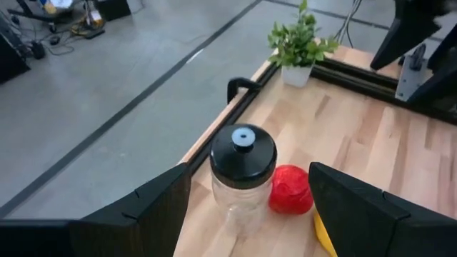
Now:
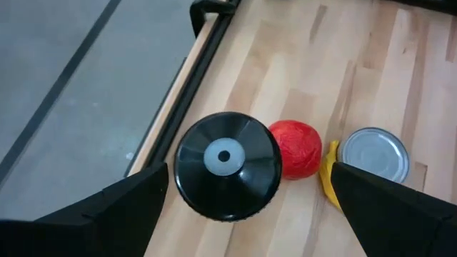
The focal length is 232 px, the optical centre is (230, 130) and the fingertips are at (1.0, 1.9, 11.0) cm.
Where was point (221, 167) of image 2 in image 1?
[241, 140]
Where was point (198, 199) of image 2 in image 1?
[223, 162]
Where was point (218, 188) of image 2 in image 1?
[235, 160]
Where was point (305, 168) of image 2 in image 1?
[299, 202]
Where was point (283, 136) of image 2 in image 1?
[284, 173]
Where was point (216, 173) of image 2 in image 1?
[237, 143]
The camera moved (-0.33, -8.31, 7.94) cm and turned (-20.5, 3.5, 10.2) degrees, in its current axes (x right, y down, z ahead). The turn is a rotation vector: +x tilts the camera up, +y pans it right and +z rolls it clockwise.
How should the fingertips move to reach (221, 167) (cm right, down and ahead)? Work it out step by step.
In image 1: (241, 140)
Lens distortion: small
Corrected for the turn = (241, 140) rotated by (20.5, -3.5, -10.2) degrees = (221, 54)
Disparity in y = 54 - 167 = -113 px
Pixels from centre = 54 - 130 = -76 px
Depth = (focal length × move down - pixels from centre × move ahead) / disparity = (232 × (-8.31) - (-76) × 7.94) / (-113) = (-1927.92 - (-603.44)) / (-113) = -1324.48 / (-113) = 11.7 cm
Right of the camera = (x - centre x) × depth / focal length = (221 - 230) × 11.7 / 232 = -0.5 cm
Down from the camera = (y - centre y) × depth / focal length = (167 - 130) × 11.7 / 232 = 1.9 cm
From the fingertips = (right, down, depth) - fingertips = (-0.5, 1.9, 11.7) - (1.0, 1.9, 11.0) = (-1.5, 0.0, 0.7) cm
Between the fingers? maybe
